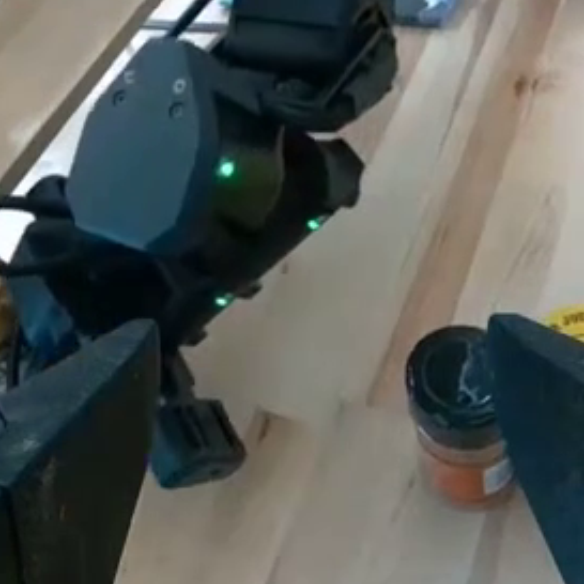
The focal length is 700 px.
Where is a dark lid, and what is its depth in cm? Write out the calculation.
Position in the image: (448, 360)
Edges: (444, 329), (455, 448)
Apparent size = √((455 - 444)² + (448 - 329)²) = 120 px
Actual size ≈ 4.7 cm
Depth = focal length · actual size / apparent size = 700 · 4.7 / 120 = 27.4 cm
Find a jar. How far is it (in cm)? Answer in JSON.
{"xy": [467, 467], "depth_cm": 28.8}
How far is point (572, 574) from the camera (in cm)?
8.2
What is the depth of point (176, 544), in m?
0.362
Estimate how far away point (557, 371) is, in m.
0.083
